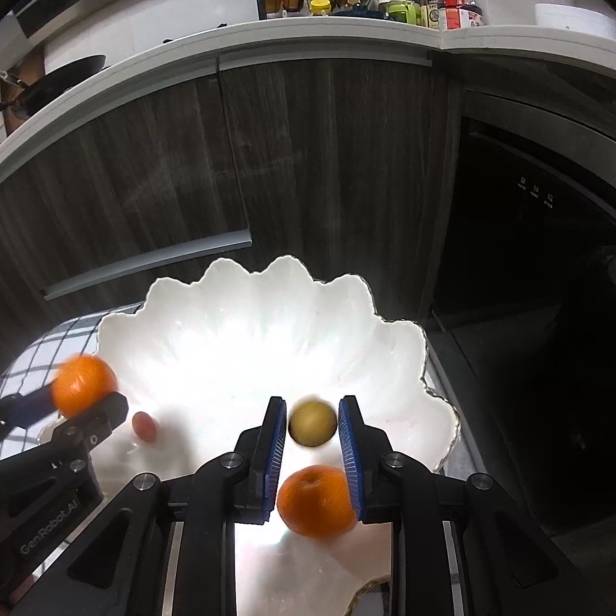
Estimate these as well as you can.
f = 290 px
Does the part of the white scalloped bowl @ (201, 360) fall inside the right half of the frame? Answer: no
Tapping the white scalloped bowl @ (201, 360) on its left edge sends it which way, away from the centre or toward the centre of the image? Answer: toward the centre
